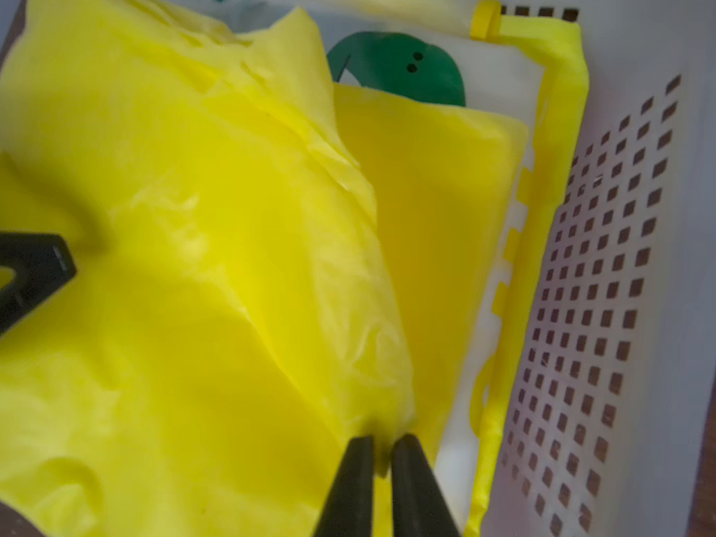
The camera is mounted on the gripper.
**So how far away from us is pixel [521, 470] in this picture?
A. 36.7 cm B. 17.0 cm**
B

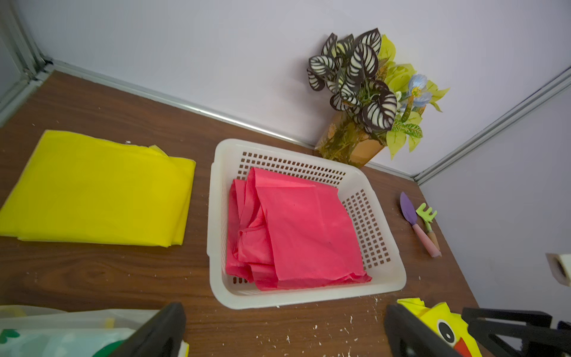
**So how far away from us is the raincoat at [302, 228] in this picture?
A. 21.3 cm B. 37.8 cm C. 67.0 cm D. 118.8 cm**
B

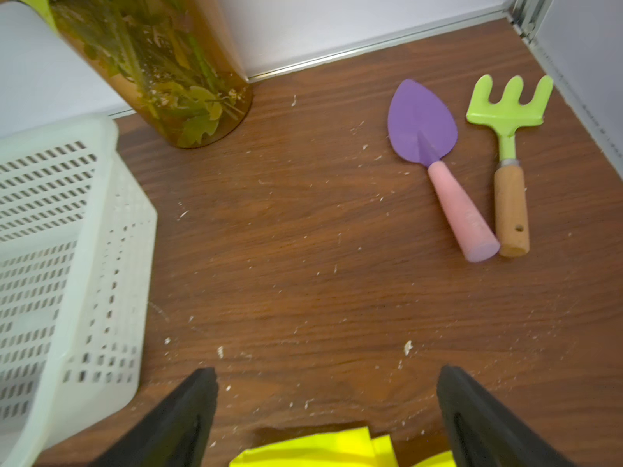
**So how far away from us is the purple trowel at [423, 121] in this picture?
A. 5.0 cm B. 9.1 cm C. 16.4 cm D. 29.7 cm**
D

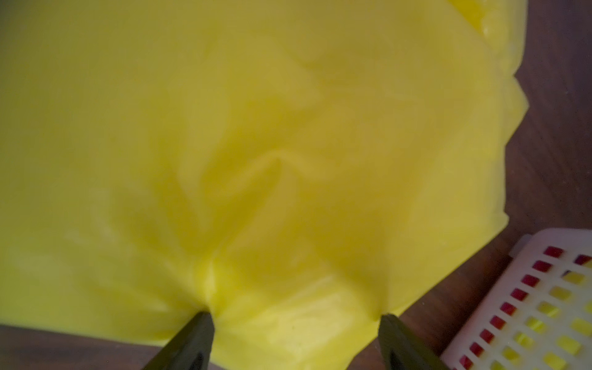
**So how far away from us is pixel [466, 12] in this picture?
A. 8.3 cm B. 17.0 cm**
A

